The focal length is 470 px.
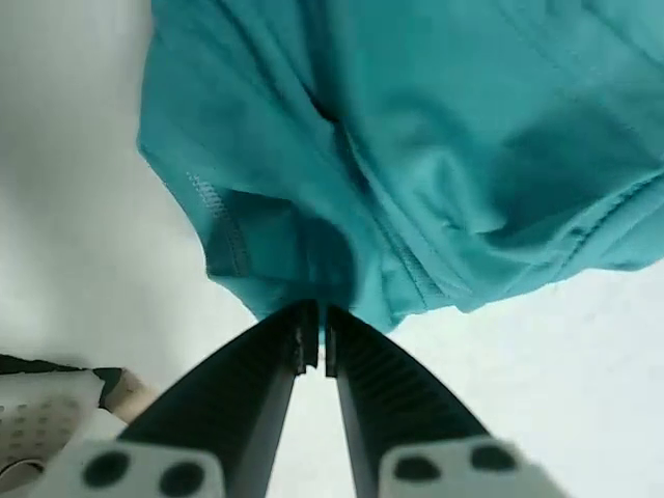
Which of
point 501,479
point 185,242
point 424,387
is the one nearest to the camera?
point 501,479

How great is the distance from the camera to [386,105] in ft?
0.45

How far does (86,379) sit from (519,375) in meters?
0.18

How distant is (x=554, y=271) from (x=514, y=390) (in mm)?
79

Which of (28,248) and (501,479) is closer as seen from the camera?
(501,479)

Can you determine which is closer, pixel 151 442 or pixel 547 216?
pixel 151 442

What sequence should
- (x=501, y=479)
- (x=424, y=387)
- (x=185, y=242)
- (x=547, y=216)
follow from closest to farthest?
1. (x=501, y=479)
2. (x=424, y=387)
3. (x=547, y=216)
4. (x=185, y=242)

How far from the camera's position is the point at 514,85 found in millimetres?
138

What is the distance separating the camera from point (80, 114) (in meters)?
0.16

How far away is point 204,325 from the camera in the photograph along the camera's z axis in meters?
0.20

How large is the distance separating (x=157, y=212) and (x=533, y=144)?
0.13 m

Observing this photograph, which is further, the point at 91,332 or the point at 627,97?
the point at 91,332

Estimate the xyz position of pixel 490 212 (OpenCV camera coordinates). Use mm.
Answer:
(43, -11, 137)

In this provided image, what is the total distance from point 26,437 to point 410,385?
0.19 metres

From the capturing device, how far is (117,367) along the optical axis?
8.06 inches

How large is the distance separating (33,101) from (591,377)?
9.42 inches

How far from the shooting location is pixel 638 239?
0.14 m

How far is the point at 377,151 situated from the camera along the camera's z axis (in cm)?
13.6

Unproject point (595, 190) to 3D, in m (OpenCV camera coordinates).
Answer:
(0.071, -0.017, 0.133)

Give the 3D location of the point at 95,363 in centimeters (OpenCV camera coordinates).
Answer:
(-10.7, 4.9, 20.3)

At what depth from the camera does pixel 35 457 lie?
0.670 ft

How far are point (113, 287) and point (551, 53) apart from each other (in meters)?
0.18

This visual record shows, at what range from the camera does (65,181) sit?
6.73 inches
